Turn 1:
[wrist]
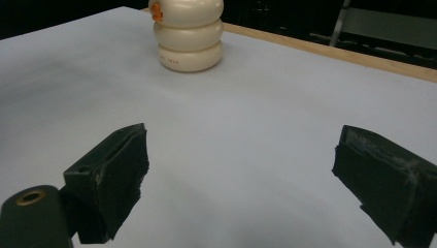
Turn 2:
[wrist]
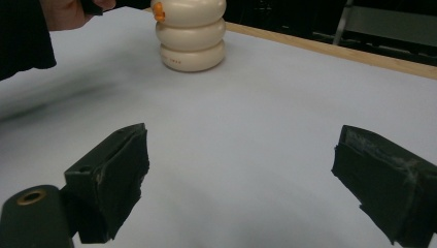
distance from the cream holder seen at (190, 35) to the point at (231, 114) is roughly 12.1cm
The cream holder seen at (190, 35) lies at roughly 29.2cm from the camera.
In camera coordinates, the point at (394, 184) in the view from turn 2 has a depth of 6.5cm.
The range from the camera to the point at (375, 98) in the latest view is 28.0cm.
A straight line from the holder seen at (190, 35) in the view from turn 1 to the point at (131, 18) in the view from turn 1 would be 32.3cm long.
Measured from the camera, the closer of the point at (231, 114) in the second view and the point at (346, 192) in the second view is the point at (346, 192) in the second view.
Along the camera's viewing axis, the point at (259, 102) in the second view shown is 27.8cm out.
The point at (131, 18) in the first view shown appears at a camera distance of 53.3cm.
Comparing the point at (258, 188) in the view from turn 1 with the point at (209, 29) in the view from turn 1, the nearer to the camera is the point at (258, 188) in the view from turn 1.
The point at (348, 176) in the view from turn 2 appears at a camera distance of 8.4cm.
